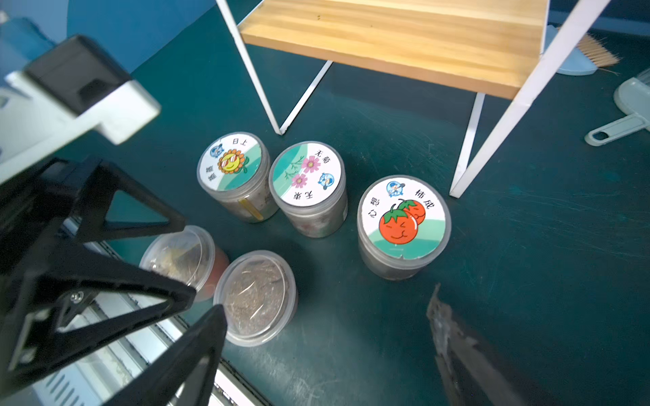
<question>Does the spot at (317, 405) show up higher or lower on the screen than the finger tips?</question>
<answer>Lower</answer>
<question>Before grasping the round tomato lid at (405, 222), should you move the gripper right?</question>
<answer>Yep</answer>
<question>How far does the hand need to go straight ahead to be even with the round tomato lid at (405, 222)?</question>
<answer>0.121 m</answer>
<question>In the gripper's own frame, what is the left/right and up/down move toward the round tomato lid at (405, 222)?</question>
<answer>Right by 0.075 m; down by 0.033 m</answer>
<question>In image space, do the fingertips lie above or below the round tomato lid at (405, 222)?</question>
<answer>Below</answer>
